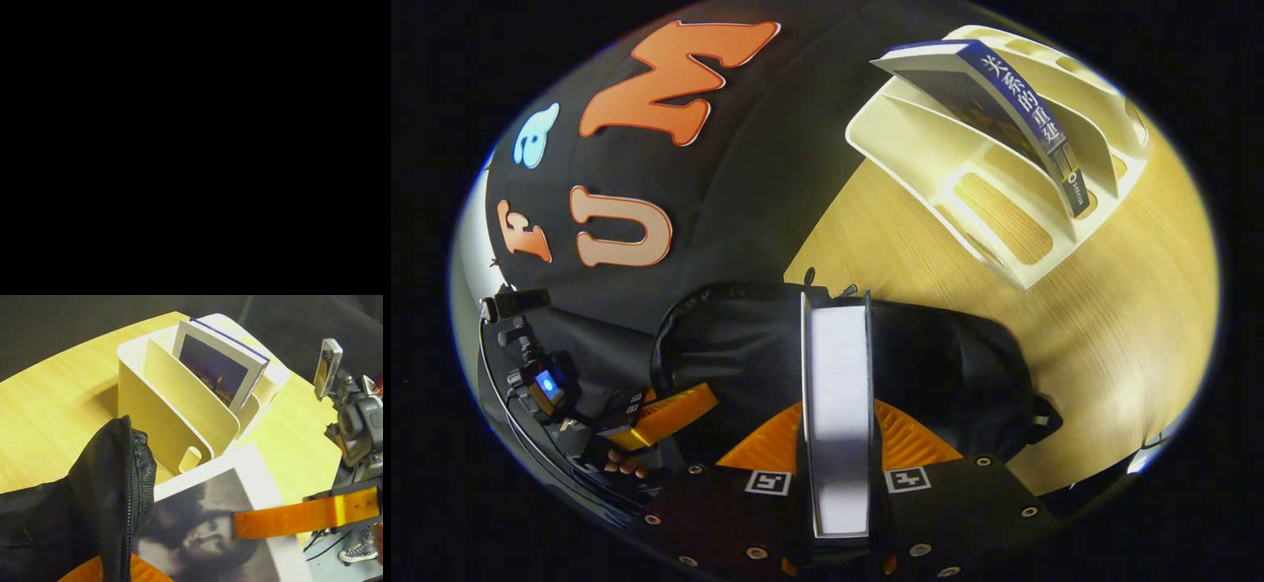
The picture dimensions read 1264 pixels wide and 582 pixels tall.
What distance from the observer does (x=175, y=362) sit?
0.434 meters

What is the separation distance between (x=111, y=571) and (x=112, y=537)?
0.020 m

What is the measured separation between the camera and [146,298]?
26.89 inches

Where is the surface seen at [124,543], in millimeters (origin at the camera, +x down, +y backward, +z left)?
(56, -110, 29)

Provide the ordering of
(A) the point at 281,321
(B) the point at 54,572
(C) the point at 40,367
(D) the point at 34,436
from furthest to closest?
(A) the point at 281,321
(C) the point at 40,367
(D) the point at 34,436
(B) the point at 54,572

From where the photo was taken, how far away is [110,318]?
2.111 ft

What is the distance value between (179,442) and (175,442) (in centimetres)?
1.1

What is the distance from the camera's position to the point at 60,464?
414 millimetres

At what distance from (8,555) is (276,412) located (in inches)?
26.87

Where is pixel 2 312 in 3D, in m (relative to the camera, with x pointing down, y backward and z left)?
(-0.296, -0.350, 0.333)

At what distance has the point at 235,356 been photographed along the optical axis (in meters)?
0.405

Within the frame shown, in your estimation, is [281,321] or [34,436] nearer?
[34,436]

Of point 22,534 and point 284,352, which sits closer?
point 22,534

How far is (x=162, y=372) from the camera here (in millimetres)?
463

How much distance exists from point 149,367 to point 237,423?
20.0cm

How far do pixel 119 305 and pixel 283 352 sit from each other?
0.814 metres

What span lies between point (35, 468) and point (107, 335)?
20.58 inches

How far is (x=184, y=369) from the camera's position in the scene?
0.430 meters

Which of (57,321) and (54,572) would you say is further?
(57,321)

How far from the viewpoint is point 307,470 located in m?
0.579

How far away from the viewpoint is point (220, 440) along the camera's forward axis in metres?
0.465

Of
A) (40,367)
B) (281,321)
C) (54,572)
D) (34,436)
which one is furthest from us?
(281,321)

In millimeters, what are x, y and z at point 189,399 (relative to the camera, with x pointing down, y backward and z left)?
(-78, -461, 1)
